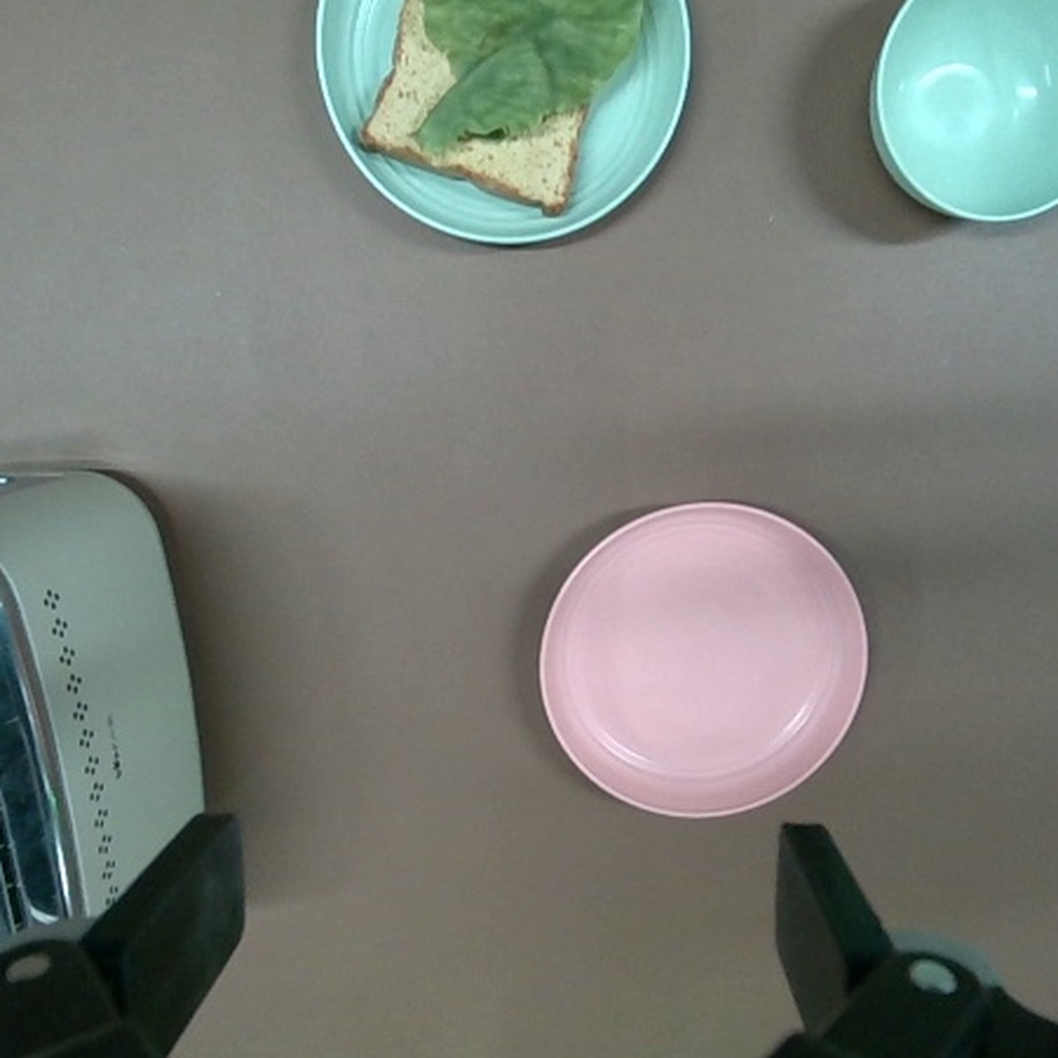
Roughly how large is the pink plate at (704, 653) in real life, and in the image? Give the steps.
Real size ≈ 19.8 cm
Opposite edges: (540, 659), (866, 659)
Size in the image = 866 - 540 = 326 px
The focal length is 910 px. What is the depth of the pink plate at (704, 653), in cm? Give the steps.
Depth = focal length · real size / size in the image = 910 · 19.8 / 326 = 55.3 cm
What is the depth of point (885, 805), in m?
0.594
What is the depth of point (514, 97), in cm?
47.1
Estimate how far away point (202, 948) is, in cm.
13.7
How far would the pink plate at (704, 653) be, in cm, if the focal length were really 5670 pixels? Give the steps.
Depth = focal length · real size / size in the image = 5670 · 19.8 / 326 = 344.4 cm
